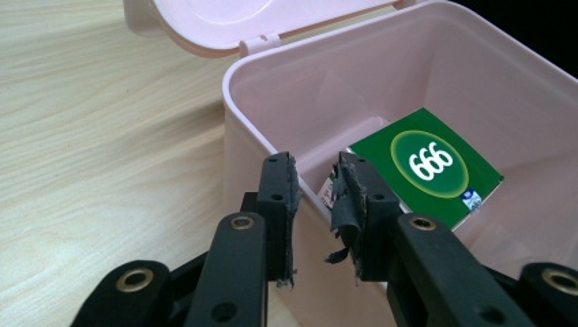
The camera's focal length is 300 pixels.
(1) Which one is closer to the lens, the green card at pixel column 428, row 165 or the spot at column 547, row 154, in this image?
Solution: The green card at pixel column 428, row 165 is closest.
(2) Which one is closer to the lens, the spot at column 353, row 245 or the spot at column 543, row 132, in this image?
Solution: The spot at column 353, row 245 is closest.
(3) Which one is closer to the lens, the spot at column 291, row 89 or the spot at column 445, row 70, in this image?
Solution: The spot at column 291, row 89 is closest.
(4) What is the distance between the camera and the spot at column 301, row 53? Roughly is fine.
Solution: Roughly 162 millimeters.
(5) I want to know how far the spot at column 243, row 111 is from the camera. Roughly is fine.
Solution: It's roughly 163 millimeters from the lens.
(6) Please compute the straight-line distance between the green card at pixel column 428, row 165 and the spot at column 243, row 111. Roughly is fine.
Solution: It comes to 121 millimeters.
